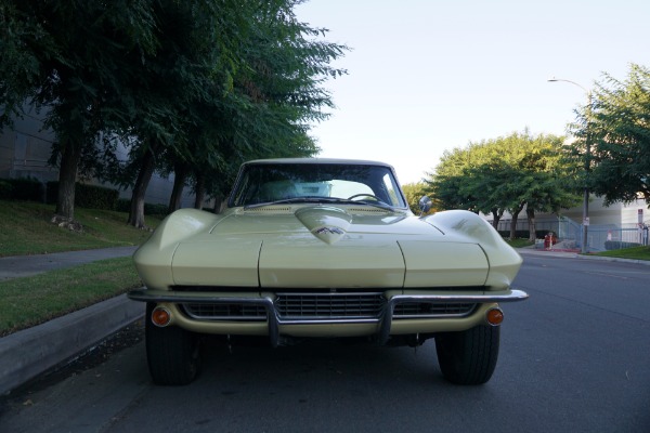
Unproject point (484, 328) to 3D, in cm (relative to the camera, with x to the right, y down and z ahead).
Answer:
(101, 71, 350)

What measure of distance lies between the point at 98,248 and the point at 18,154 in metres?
12.9

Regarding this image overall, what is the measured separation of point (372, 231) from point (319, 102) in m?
21.5

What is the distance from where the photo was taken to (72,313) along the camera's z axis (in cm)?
497

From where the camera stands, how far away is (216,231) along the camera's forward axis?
3625 mm

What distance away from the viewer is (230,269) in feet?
10.1

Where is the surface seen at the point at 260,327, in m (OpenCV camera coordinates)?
(-0.36, 0.62, 3.13)

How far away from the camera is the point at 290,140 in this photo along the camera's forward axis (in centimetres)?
2262

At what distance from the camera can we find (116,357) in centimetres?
441

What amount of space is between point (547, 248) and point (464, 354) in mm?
36501

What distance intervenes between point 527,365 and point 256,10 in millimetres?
5627

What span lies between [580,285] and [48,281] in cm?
941

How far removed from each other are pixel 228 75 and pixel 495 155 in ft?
127

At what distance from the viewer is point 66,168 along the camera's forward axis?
17.4 m

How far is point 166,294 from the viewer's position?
3070 millimetres

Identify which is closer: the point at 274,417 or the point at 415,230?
the point at 274,417

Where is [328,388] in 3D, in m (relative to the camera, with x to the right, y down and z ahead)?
(0.03, 1.14, 3.69)

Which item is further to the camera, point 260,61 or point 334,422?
point 260,61

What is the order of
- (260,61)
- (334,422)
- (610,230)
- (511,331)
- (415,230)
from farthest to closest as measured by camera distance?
(610,230) → (260,61) → (511,331) → (415,230) → (334,422)

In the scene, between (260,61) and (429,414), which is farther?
(260,61)

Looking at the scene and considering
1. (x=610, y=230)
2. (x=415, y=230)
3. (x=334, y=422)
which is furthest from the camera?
(x=610, y=230)

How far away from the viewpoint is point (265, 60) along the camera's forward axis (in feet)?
56.2

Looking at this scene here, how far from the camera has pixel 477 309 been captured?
10.7ft
